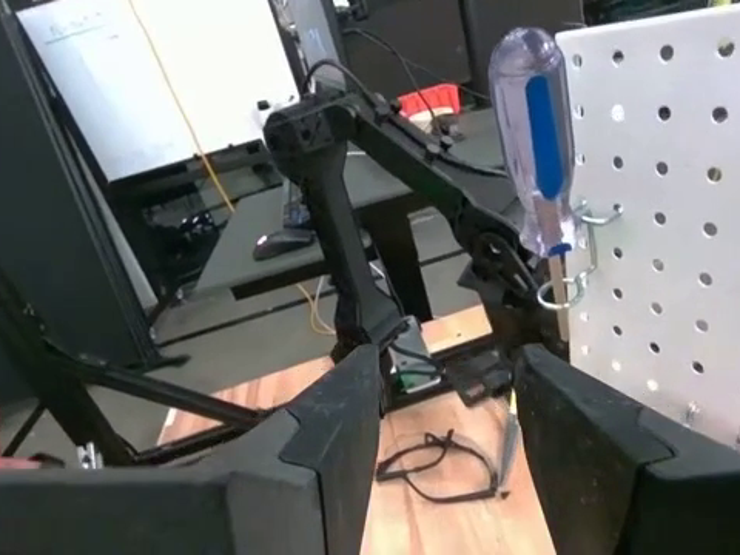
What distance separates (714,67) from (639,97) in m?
0.037

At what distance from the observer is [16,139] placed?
2.425 meters

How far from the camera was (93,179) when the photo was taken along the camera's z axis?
280.2 cm

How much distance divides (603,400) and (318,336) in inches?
97.98

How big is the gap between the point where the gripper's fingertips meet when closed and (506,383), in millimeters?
453

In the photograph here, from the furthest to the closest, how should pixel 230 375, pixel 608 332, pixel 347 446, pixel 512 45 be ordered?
pixel 230 375 → pixel 608 332 → pixel 512 45 → pixel 347 446

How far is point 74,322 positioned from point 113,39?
1475 mm

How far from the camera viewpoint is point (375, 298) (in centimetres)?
62.4

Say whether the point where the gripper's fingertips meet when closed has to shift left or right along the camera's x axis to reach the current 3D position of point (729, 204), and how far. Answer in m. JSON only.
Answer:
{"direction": "right", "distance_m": 0.135}

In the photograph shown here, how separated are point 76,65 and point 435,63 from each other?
2.159 m

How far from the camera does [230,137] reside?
284.6 cm

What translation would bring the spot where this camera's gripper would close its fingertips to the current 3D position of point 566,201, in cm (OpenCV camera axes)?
(7.1, -5.3, 11.3)

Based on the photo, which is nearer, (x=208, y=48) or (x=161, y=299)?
(x=208, y=48)

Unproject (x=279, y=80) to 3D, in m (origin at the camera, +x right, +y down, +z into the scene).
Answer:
(-0.477, -1.055, 2.718)

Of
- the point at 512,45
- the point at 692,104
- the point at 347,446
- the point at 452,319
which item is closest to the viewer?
the point at 347,446

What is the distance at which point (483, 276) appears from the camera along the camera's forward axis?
0.458 m

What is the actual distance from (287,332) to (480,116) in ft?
5.578

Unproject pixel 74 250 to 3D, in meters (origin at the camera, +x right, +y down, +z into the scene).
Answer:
(-1.480, -0.136, 2.613)

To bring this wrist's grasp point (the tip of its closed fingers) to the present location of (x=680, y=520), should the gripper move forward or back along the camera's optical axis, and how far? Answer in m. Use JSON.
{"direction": "back", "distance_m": 0.059}

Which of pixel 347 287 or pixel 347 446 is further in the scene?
pixel 347 287

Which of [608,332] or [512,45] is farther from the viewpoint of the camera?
[608,332]

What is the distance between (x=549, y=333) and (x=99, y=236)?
272.1cm

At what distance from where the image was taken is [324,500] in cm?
6.1

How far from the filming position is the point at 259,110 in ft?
9.138

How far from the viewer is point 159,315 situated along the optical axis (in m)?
3.303

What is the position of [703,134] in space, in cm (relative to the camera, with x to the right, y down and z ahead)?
(14.1, -6.0, 20.1)

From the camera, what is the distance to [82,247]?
261.2 centimetres
